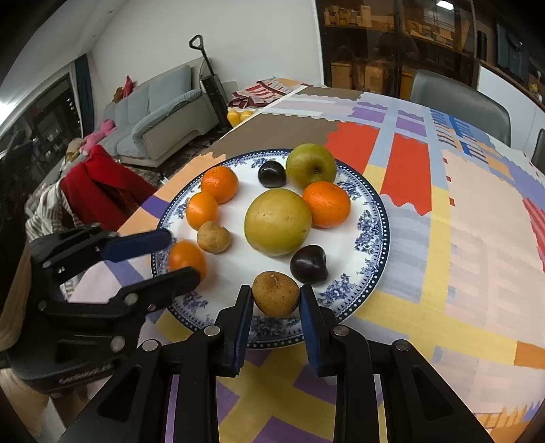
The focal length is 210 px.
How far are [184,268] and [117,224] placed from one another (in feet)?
1.29

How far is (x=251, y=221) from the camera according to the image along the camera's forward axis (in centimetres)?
14.5

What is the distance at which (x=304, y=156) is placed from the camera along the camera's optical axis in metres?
0.17

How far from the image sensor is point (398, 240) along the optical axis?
161 mm

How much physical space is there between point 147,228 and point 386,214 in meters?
0.25

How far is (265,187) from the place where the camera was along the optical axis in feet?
0.72

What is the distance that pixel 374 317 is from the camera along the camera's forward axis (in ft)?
0.42

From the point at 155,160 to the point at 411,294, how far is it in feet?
6.20

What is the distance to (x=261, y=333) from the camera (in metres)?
0.12

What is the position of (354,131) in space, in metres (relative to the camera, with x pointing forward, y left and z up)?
(0.285, -0.124, 0.162)

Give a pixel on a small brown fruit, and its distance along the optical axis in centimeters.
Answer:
[276,293], 10.5 centimeters

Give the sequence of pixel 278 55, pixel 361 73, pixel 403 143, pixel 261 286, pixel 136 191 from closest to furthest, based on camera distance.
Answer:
1. pixel 261 286
2. pixel 403 143
3. pixel 136 191
4. pixel 361 73
5. pixel 278 55

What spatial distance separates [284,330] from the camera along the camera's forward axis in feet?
0.40

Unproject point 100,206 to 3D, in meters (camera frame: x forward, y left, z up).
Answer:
(0.330, 0.373, 0.060)

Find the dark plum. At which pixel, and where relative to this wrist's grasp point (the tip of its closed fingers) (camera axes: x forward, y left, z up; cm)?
(309, 265), offset (0.7, -2.1, 1.7)

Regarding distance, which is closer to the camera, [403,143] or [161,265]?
[161,265]

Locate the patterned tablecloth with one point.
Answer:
(460,239)

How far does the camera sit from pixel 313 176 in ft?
0.59

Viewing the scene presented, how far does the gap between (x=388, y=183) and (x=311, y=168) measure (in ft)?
0.32
